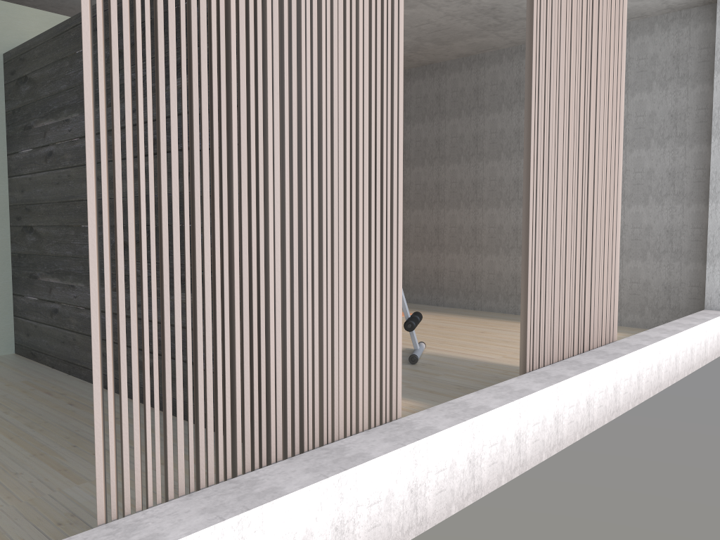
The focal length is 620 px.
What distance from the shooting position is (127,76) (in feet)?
4.69

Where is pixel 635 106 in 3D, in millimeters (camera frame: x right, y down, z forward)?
(2483, -1471, 5610)

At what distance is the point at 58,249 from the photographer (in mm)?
3927

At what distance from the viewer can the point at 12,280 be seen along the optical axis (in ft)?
14.8

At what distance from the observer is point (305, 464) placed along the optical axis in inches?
69.8

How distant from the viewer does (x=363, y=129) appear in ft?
6.66

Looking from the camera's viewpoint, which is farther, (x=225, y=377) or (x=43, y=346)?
(x=43, y=346)

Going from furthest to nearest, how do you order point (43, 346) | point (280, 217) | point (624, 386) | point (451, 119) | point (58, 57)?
point (451, 119) > point (43, 346) > point (58, 57) > point (624, 386) > point (280, 217)

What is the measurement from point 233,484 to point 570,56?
2581mm

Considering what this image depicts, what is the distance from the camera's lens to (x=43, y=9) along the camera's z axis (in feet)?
17.4

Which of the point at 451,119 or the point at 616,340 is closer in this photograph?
the point at 616,340

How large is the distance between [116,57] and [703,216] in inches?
205

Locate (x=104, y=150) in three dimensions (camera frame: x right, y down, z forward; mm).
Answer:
(-573, -269, 1398)

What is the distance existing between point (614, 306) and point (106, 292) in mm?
3071

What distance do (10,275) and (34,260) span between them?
0.47 meters

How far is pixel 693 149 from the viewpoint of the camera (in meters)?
5.31

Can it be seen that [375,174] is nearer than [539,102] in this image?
Yes

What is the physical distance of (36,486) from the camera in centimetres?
224

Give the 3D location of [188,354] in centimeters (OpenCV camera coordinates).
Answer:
(-44, 21, 158)

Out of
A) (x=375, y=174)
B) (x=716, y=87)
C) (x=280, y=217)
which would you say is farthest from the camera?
(x=716, y=87)

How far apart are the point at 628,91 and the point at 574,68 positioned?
9.61 feet

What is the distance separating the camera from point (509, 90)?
6.46m

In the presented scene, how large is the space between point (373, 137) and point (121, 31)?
6.28ft
